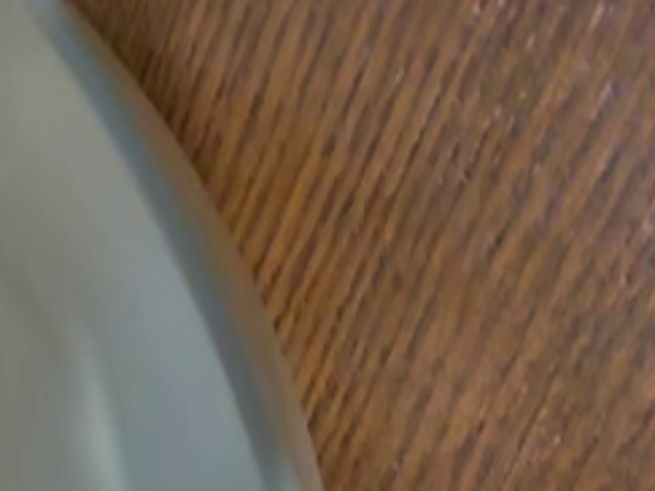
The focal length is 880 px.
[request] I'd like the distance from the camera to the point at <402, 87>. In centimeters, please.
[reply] Close to 10.3 cm.
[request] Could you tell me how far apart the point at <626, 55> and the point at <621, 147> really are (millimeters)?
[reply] About 9 mm apart.
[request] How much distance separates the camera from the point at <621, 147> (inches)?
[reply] It's 3.9 in away.
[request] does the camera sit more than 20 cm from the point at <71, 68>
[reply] No
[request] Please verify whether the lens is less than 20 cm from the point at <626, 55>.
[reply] Yes
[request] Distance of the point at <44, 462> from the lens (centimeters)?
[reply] 11.4 cm or so.
